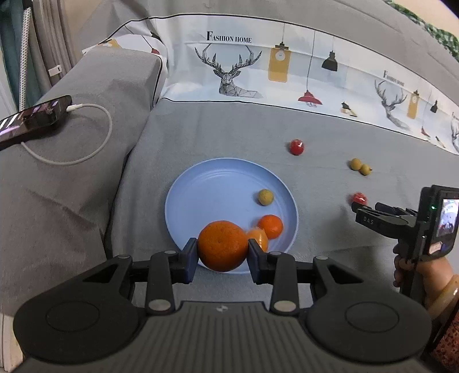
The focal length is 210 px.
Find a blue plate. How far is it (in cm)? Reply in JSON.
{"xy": [219, 188], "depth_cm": 35.1}
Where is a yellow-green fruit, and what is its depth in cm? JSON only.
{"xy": [265, 194], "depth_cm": 33.2}
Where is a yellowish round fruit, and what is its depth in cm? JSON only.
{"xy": [365, 170], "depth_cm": 40.2}
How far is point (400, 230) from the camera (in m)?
0.19
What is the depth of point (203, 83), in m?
0.57
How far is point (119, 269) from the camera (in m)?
0.08
